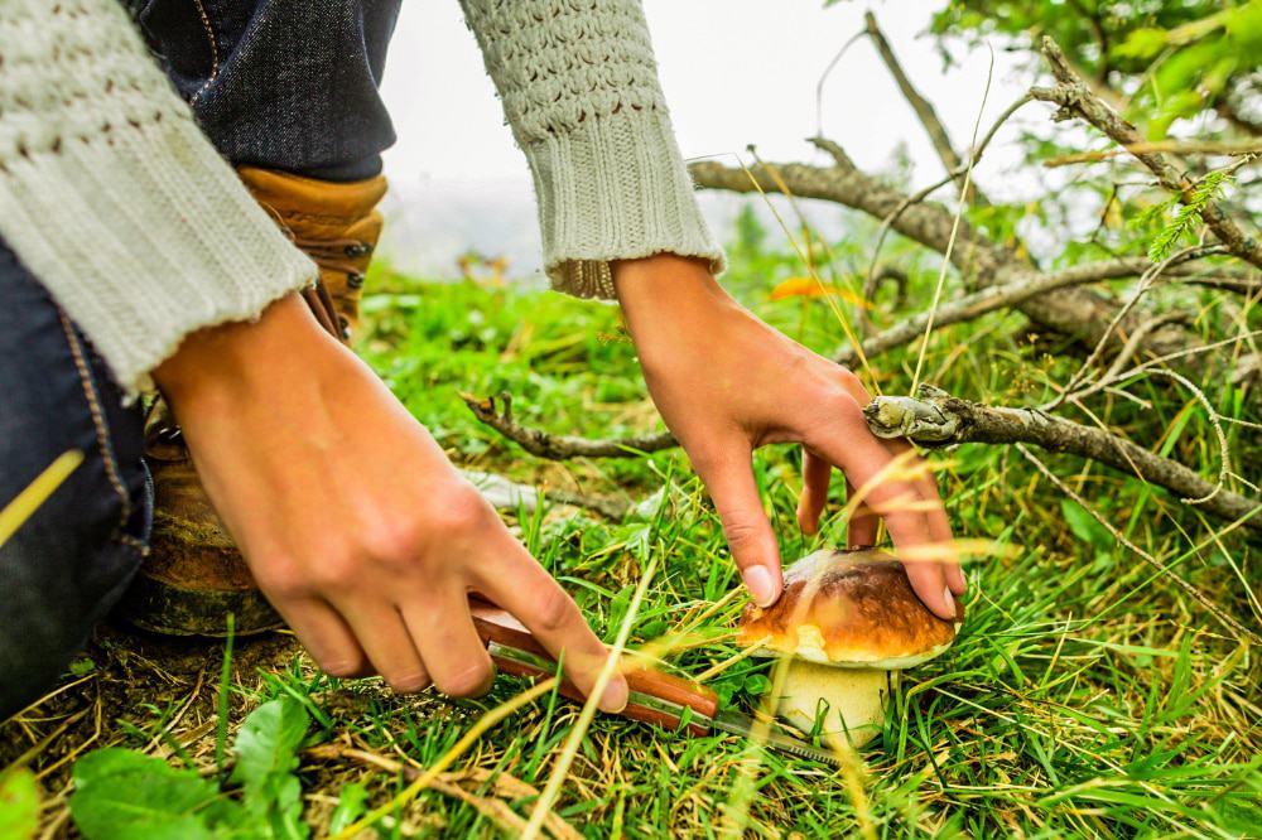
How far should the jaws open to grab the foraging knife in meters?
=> 0.019
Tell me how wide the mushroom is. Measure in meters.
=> 0.078
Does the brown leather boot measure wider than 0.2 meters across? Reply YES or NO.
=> NO
